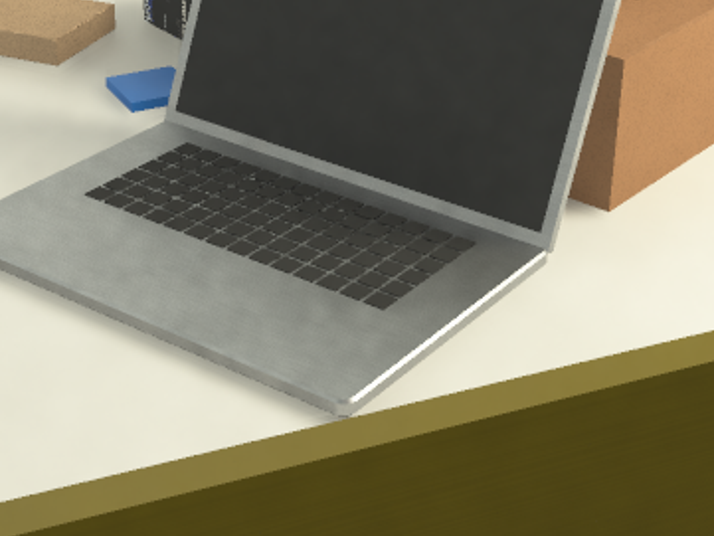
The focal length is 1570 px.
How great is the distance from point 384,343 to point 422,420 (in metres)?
0.361

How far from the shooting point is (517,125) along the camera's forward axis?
1080mm

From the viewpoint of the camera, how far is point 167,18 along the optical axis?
1436 millimetres

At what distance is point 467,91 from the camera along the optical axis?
110.0cm

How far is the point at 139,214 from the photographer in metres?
1.104

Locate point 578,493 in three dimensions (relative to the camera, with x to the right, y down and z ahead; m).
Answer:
(0.091, 0.092, 0.647)

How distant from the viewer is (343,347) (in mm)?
960

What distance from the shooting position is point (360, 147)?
3.769 feet

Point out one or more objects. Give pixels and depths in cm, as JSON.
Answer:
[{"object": "box", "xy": [26, 24], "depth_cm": 138.8}, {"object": "laptop", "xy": [337, 137], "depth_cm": 116.0}, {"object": "tile", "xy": [143, 88], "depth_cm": 131.1}]

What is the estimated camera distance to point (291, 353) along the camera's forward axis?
953mm

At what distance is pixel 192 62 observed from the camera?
1230mm

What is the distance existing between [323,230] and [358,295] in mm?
93

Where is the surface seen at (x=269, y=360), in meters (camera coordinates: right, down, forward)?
(-0.052, 0.056, 0.945)
